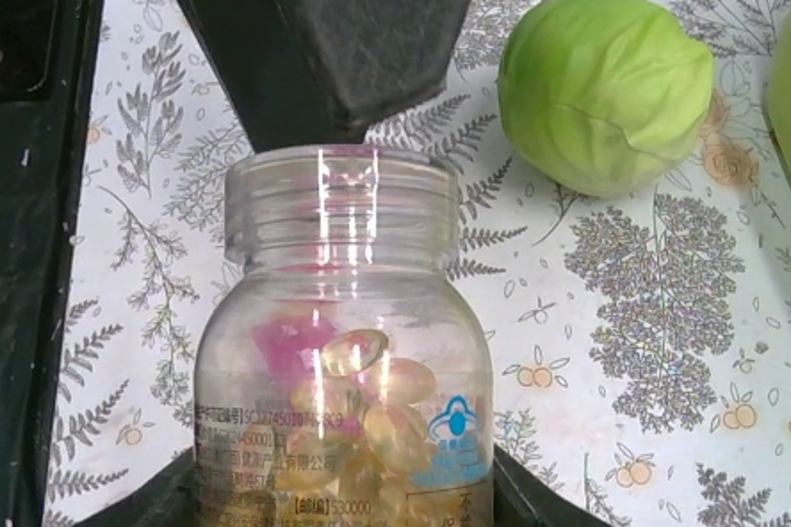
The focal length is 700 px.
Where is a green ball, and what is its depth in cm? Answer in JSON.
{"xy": [604, 89], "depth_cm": 28.8}
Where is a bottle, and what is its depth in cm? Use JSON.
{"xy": [341, 467], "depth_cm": 9.7}
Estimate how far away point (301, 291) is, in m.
0.101
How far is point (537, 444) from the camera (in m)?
0.321
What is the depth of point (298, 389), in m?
0.097
